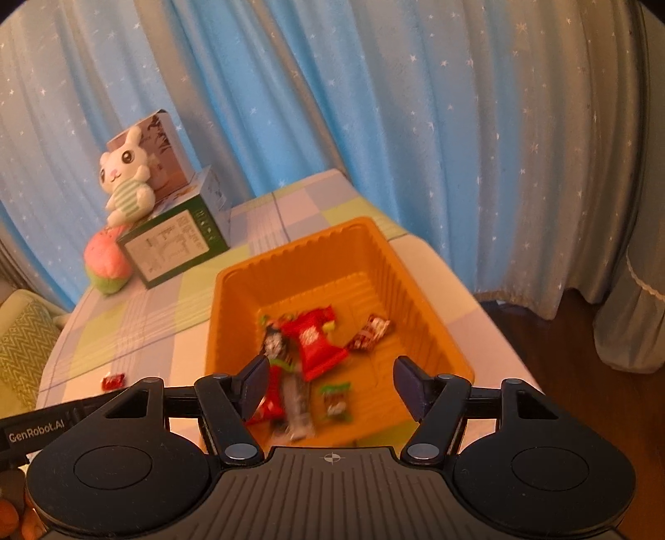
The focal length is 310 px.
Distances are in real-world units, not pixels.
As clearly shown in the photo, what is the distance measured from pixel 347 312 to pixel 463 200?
69.5 cm

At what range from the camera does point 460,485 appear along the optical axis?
46 mm

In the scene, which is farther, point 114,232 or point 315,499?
point 114,232

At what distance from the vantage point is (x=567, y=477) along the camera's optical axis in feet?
0.130

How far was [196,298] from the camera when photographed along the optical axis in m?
0.488

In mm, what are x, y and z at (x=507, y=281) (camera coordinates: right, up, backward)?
(697, 28, -1095)

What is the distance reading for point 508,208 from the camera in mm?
877

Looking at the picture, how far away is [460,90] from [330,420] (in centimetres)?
80.4

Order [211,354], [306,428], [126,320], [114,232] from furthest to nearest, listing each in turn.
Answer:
[114,232] → [126,320] → [211,354] → [306,428]

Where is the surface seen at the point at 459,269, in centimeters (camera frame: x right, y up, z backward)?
(45.7, 6.5, -105.0)

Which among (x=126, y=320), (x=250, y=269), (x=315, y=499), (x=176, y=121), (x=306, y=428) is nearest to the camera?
(x=315, y=499)

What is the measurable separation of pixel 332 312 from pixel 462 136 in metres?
0.678

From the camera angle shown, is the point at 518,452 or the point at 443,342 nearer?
the point at 518,452

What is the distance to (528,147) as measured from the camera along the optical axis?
71.6cm

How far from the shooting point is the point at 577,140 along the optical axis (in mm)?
589

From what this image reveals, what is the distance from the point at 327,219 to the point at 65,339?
2.216 ft

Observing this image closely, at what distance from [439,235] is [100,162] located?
924 millimetres

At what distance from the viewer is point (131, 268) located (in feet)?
2.062

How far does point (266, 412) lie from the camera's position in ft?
0.803

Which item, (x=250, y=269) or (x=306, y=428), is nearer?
(x=306, y=428)

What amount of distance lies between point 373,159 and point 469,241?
433 millimetres

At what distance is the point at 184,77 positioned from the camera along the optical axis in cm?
55.3

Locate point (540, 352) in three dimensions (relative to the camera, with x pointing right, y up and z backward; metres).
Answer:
(0.792, -0.245, -0.972)
